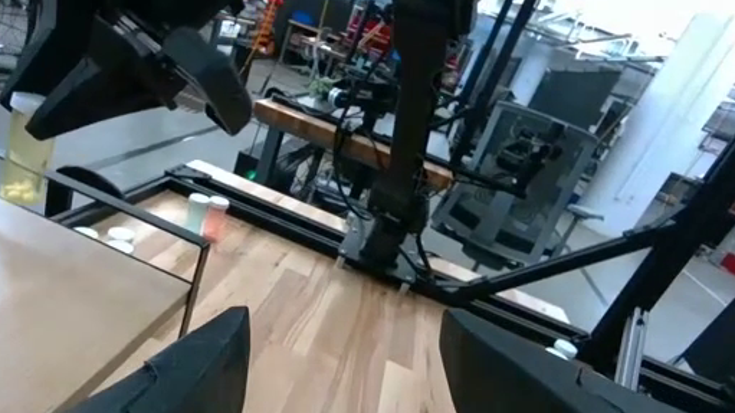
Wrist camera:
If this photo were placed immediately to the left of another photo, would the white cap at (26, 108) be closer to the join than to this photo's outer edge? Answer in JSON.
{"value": "no"}
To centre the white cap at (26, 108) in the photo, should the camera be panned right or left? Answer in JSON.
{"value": "left"}
